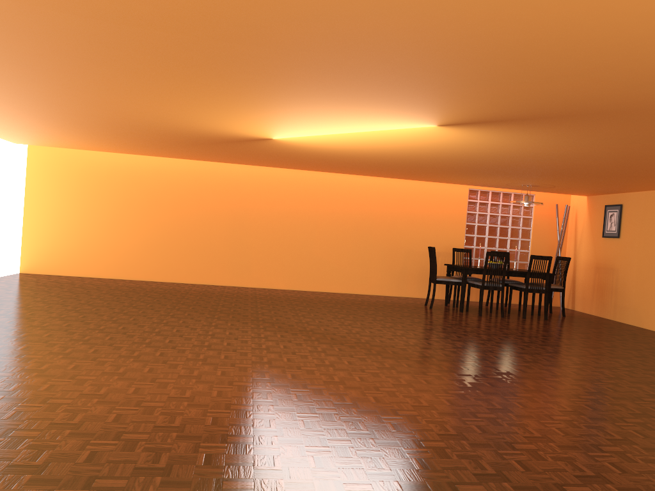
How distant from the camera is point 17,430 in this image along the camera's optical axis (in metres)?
2.27

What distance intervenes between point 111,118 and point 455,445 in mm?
3915

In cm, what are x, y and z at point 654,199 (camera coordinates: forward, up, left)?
(701, 56, -404)

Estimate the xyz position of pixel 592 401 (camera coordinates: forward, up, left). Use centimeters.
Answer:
(338, -93, -158)

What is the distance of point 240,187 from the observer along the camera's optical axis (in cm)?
815

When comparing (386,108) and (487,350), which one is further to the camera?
(487,350)

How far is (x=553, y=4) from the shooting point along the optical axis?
192 centimetres

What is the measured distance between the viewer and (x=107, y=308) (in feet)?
17.7

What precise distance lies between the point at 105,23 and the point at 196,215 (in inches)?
225

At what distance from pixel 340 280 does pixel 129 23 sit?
6.23 metres

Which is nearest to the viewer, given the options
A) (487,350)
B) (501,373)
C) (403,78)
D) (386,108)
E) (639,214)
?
(403,78)

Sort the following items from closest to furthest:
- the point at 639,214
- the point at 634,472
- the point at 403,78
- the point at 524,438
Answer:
the point at 634,472, the point at 524,438, the point at 403,78, the point at 639,214

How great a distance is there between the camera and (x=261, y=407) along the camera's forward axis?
2796mm

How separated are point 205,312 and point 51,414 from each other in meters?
3.11

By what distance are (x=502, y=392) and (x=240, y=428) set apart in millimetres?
1720

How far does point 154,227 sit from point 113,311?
2931mm

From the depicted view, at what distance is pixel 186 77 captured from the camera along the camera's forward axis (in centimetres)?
326

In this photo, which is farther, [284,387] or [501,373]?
[501,373]

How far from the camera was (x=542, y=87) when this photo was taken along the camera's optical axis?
2.92 meters

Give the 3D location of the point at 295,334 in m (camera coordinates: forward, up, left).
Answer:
(4.83, -0.75, 0.27)

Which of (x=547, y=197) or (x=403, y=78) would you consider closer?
(x=403, y=78)

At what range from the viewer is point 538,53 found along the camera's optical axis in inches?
94.9

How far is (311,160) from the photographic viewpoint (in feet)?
21.8
